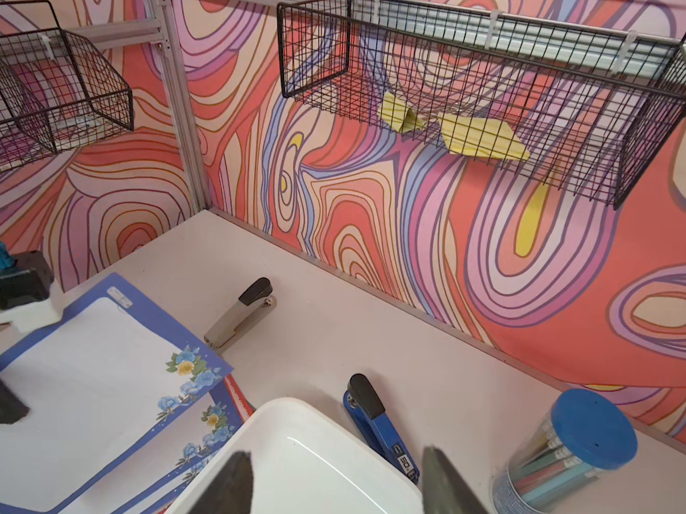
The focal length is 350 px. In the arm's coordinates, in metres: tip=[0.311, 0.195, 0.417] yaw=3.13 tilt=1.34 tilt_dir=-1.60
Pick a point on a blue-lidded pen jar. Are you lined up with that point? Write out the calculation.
Blue-lidded pen jar: pixel (582, 444)
Spot straight below the gripper: below the image
Gap right in the image ≈ 0.235 m
Gap up in the image ≈ 0.110 m
Image right, in the arm's axes = (cos(yaw), sin(yaw)) = (cos(3.13), sin(3.13)) = (-1.000, 0.012)
Image up, in the arm's axes = (-sin(yaw), cos(yaw)) = (-0.012, -1.000)
Move = gap right · image right + gap up · image up = 0.235 · (-1.000, 0.012) + 0.110 · (-0.012, -1.000) = (-0.236, -0.107) m
Target = tip + move = (0.311, 0.195) + (-0.236, -0.107) = (0.075, 0.088) m
Distance to move = √((-0.236)² + (-0.107)²) = 0.259 m
Lined up (within 0.02 m)? 0.259 ≥ 0.02, so no
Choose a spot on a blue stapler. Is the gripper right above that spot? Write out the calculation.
Blue stapler: pixel (362, 401)
Spot straight below the gripper: below the image
Gap right in the image ≈ 0.055 m
Gap up in the image ≈ 0.230 m
Image right, in the arm's axes = (cos(yaw), sin(yaw)) = (cos(3.13), sin(3.13)) = (-1.000, 0.012)
Image up, in the arm's axes = (-sin(yaw), cos(yaw)) = (-0.012, -1.000)
Move = gap right · image right + gap up · image up = 0.055 · (-1.000, 0.012) + 0.230 · (-0.012, -1.000) = (-0.058, -0.229) m
Target = tip + move = (0.311, 0.195) + (-0.058, -0.229) = (0.253, -0.034) m
Distance to move = √((-0.058)² + (-0.229)²) = 0.236 m
Lined up (within 0.02 m)? 0.236 ≥ 0.02, so no
